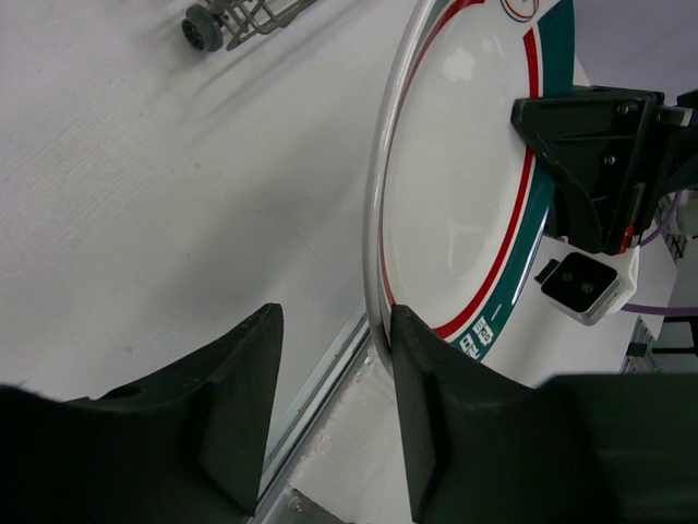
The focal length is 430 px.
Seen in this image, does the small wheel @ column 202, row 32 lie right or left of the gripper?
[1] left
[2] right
1
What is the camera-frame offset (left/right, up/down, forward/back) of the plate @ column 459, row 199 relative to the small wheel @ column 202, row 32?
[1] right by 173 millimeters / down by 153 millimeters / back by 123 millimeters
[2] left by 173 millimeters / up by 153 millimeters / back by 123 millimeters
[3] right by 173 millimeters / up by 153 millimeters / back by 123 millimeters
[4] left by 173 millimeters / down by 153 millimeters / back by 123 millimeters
1
